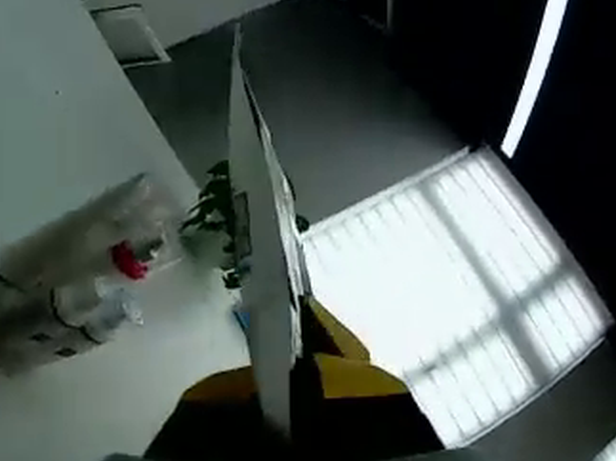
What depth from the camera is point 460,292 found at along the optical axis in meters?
2.502

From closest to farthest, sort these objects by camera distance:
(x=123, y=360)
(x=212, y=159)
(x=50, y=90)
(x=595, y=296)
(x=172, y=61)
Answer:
(x=123, y=360)
(x=50, y=90)
(x=595, y=296)
(x=212, y=159)
(x=172, y=61)

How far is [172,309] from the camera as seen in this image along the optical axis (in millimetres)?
732

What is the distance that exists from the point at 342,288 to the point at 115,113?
1.991 m

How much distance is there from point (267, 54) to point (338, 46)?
0.663 meters

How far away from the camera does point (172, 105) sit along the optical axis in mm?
3304

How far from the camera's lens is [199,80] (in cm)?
337.1

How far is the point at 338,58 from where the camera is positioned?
336.5cm

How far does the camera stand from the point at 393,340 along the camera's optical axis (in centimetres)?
244.7

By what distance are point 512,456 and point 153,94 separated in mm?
4042

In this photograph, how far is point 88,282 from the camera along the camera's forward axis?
243mm

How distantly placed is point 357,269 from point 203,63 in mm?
2373

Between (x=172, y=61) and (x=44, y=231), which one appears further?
(x=172, y=61)

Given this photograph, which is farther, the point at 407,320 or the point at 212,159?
the point at 212,159

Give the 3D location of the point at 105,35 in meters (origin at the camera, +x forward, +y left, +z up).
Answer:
(1.146, 0.703, 0.659)

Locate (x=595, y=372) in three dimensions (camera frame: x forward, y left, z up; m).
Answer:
(2.049, -1.896, -1.016)

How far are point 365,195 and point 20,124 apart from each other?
2.559 m

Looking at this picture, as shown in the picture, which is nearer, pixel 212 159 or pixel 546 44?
pixel 546 44

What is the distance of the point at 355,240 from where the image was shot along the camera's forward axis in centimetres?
274.7

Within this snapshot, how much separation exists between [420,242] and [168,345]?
7.502 ft

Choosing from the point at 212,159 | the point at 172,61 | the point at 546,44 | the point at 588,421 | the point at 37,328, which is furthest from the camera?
the point at 172,61

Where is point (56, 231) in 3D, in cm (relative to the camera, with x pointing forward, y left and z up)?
(24.7, 17.8, -0.6)

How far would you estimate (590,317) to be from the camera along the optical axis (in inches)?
88.77
